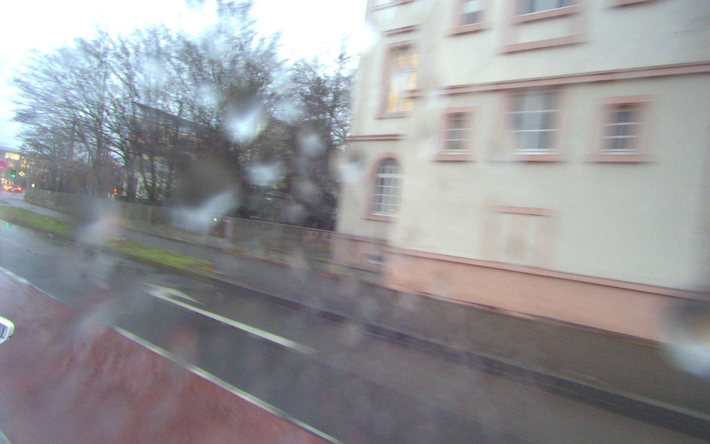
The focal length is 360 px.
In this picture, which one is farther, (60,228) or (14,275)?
(60,228)

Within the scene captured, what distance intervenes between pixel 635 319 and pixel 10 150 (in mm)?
32793

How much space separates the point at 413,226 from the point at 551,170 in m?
3.17

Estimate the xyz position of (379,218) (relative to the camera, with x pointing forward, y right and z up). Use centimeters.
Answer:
(1362, 84, 47)

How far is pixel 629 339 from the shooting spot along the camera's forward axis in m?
6.55

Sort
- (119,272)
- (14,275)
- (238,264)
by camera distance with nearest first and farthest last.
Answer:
(14,275) → (119,272) → (238,264)

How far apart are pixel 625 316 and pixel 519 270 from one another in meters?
1.91

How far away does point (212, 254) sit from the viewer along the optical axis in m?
12.5

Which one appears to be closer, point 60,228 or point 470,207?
point 470,207

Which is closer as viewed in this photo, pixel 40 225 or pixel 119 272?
pixel 119 272

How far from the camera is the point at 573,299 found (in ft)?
23.2

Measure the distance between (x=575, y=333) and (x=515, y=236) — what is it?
208cm

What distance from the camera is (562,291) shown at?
7.16m

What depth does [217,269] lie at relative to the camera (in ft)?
31.1

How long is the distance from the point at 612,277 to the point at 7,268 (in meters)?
11.5

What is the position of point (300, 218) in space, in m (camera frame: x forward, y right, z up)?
(19.80, -3.05, 0.68)

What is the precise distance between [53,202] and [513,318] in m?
34.2

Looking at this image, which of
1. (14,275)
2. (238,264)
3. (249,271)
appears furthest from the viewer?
(238,264)

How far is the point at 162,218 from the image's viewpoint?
53.4ft

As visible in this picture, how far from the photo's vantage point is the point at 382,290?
29.3ft

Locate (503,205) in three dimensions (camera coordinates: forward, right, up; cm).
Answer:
(785, 316, 55)

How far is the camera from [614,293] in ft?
22.1

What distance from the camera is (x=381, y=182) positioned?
47.8 ft
